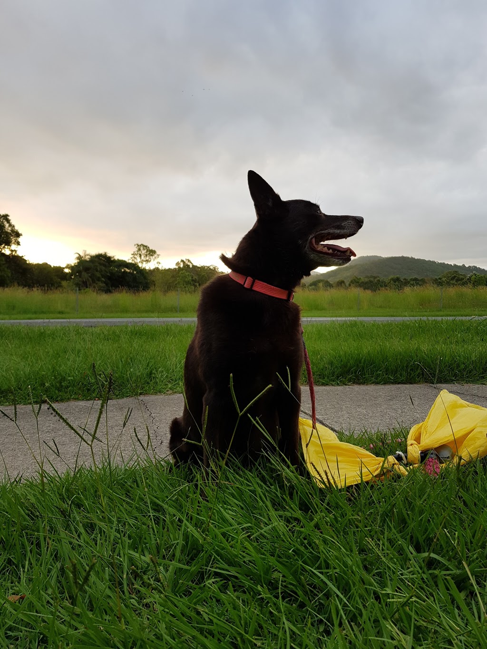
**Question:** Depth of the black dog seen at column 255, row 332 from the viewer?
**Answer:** Depth: 101.1 cm.

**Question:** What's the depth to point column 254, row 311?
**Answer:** Depth: 103.6 cm.

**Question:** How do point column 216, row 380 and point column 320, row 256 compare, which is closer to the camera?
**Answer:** Pretty sure it's point column 216, row 380.

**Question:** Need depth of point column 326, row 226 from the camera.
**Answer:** Close to 121.1 cm.

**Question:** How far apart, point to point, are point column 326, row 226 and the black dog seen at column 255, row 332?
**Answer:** Approximately 38.5 cm.

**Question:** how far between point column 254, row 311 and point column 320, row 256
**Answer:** 26.0 cm or so.

